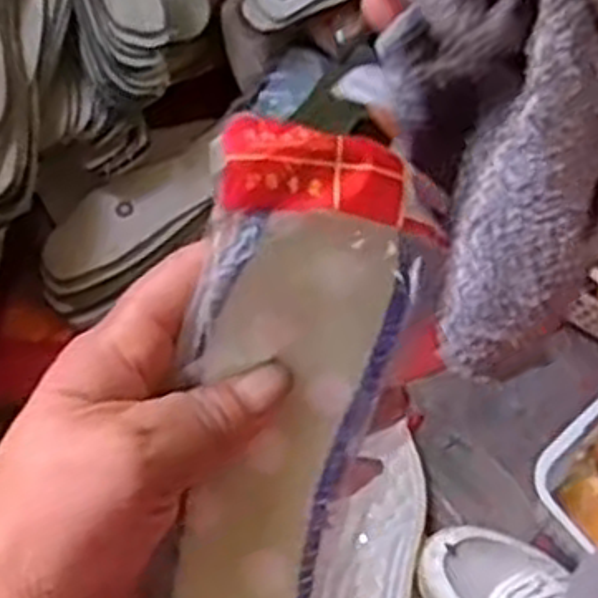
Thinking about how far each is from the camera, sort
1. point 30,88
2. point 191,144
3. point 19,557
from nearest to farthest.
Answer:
point 19,557
point 30,88
point 191,144

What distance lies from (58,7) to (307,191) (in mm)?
645

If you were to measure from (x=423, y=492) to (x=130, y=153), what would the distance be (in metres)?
0.369

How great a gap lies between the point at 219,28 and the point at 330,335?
711mm

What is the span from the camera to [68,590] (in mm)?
272

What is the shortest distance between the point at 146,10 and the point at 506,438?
0.444 meters

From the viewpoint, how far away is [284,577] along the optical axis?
0.322 m

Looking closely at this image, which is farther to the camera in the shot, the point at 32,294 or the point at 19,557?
the point at 32,294

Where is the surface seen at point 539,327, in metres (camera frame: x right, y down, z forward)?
(0.069, 0.009, 0.322)

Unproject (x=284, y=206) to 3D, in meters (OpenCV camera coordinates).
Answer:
(-0.004, -0.025, 0.303)

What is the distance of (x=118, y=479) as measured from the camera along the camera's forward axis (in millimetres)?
269

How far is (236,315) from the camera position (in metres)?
0.305

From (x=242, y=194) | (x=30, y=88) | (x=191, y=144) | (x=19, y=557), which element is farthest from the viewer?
(x=191, y=144)

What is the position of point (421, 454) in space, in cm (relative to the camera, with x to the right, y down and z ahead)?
(9.9, 12.7, 88.4)

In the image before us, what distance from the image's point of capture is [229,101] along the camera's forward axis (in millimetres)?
994

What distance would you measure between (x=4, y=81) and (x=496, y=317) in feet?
1.989

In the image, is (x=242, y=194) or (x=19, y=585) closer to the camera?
(x=19, y=585)

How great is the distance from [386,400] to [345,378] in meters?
0.020

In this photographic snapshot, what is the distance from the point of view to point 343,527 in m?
0.328

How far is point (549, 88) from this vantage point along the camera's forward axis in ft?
1.005

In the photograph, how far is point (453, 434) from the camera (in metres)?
0.891

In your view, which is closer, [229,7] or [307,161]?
[307,161]

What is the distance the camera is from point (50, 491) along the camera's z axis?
0.883 feet
